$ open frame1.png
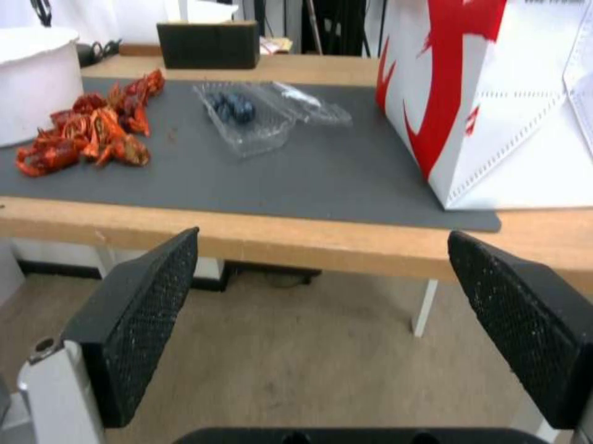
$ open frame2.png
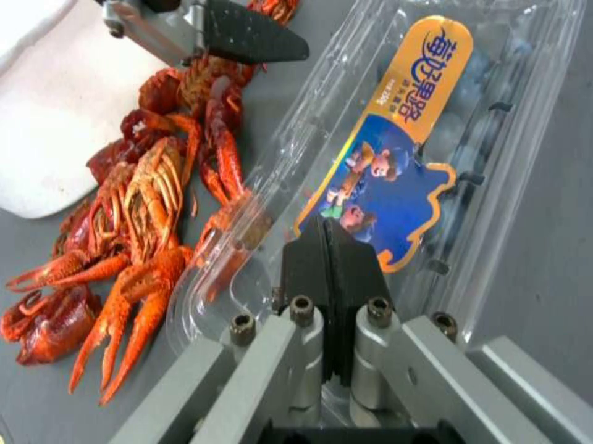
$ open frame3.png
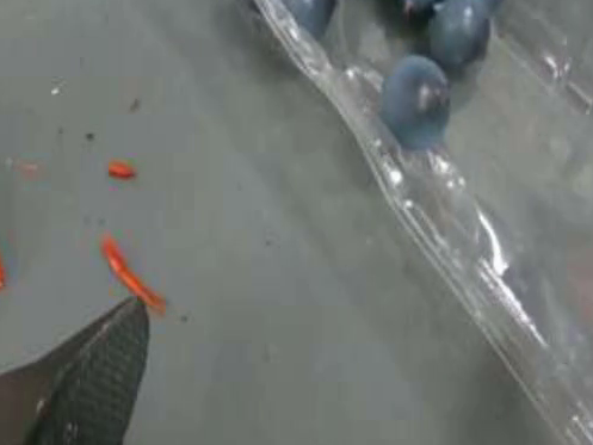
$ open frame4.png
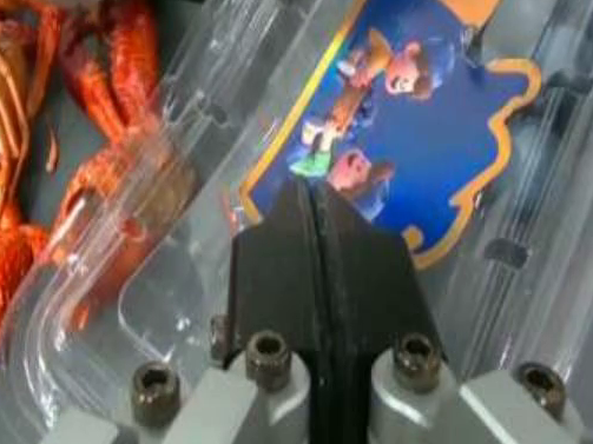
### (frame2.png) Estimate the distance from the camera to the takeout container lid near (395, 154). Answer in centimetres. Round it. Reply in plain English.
Roughly 14cm.

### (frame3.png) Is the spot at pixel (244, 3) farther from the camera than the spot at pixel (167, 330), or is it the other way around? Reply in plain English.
The more distant is the spot at pixel (244, 3).

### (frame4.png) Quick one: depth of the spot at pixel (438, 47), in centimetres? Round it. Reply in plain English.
Close to 14cm.

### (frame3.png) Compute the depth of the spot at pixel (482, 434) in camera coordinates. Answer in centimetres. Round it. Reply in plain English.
Looks like 14cm.

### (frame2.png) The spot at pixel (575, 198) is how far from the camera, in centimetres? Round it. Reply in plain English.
Somewhere near 13cm.

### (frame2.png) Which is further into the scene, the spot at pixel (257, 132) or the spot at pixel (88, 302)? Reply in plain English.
The farther one is the spot at pixel (257, 132).

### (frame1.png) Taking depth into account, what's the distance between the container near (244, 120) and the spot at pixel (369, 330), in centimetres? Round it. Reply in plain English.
They're about 90cm apart.

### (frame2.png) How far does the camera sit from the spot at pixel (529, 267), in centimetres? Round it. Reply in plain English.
12cm or so.

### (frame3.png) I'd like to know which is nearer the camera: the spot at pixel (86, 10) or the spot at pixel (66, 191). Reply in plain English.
The spot at pixel (66, 191), it seems.

